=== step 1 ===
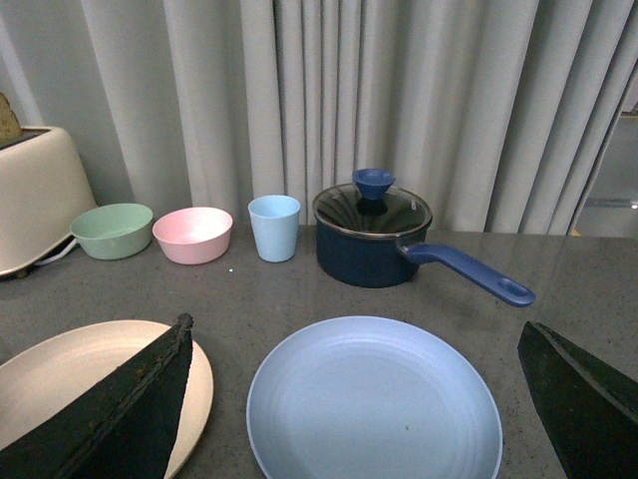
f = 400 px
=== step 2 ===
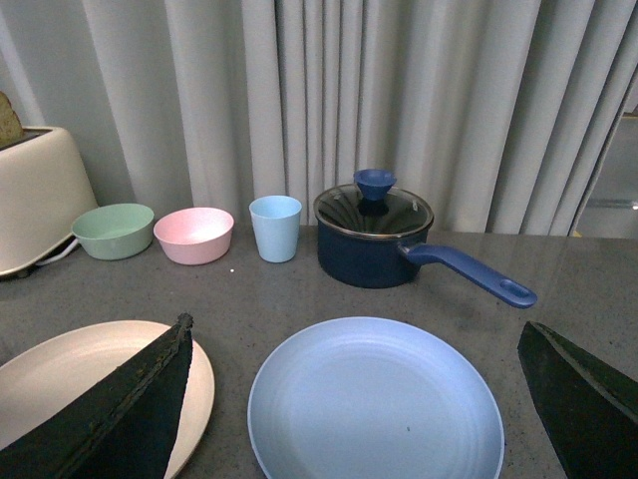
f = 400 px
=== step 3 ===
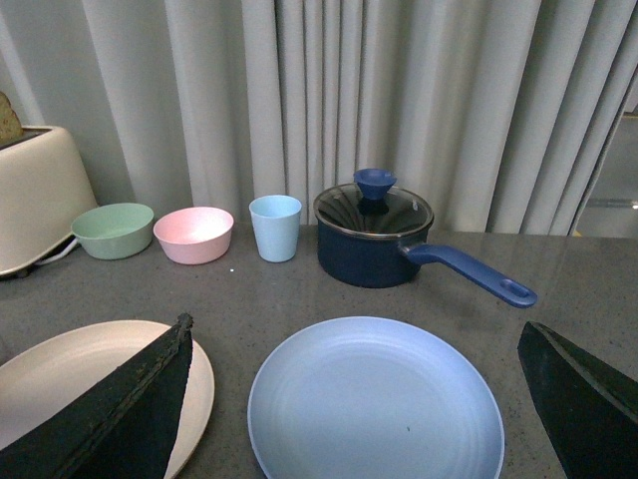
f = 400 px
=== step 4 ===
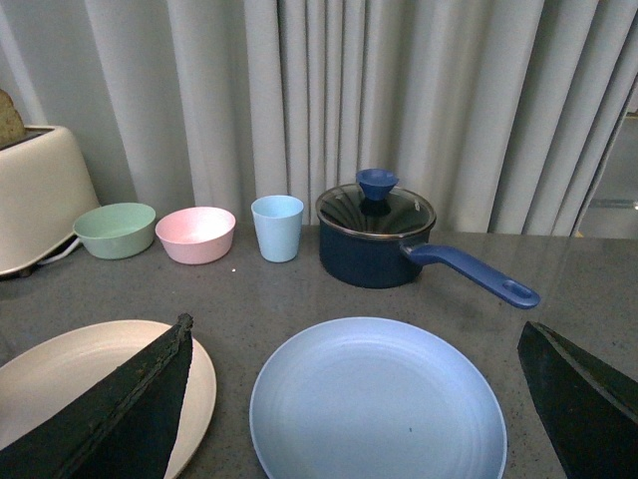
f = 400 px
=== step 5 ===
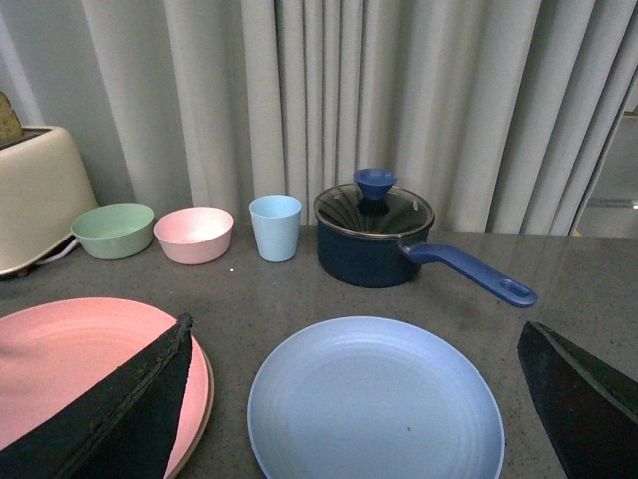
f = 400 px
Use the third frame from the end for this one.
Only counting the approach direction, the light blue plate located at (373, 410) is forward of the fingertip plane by 17 cm.
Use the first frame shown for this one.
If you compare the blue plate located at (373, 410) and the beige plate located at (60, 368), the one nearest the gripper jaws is the blue plate.
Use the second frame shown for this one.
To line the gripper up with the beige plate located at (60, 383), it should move 27 cm left and 25 cm down.
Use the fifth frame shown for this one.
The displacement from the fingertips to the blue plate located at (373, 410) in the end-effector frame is 4 cm right, 25 cm down and 17 cm forward.
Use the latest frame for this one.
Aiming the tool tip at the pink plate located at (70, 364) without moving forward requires 27 cm left and 25 cm down.
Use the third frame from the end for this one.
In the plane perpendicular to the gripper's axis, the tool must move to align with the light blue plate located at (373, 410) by 4 cm right and 26 cm down.
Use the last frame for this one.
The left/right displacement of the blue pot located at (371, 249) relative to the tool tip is 6 cm right.
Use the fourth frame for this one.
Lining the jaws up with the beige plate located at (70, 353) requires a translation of 27 cm left and 24 cm down.
